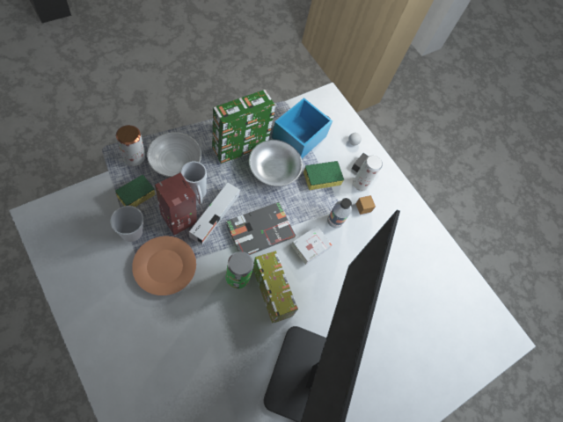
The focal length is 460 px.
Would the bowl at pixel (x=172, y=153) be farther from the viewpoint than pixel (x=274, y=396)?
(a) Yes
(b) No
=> (a)
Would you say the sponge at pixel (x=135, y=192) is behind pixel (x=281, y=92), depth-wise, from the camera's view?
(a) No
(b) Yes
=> (a)
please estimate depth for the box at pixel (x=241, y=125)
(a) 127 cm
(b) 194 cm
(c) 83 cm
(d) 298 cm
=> (a)
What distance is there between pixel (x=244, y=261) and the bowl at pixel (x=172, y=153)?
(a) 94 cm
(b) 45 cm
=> (b)
